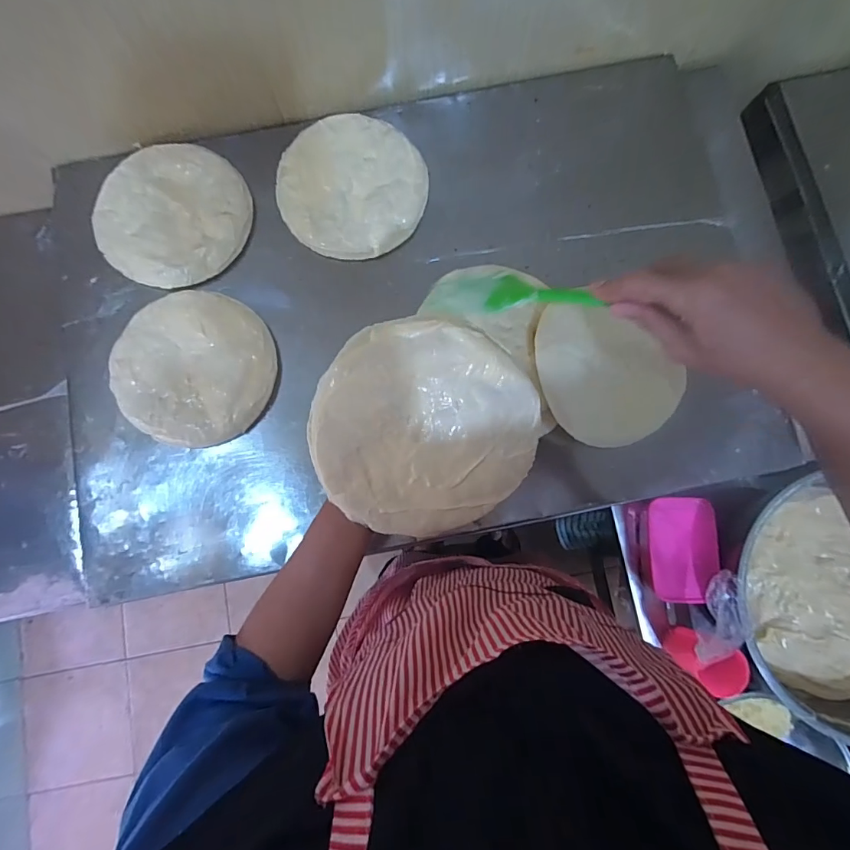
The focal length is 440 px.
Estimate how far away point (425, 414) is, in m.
0.382
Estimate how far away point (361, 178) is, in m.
0.591
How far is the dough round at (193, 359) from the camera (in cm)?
56.6
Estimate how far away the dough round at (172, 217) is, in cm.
59.6
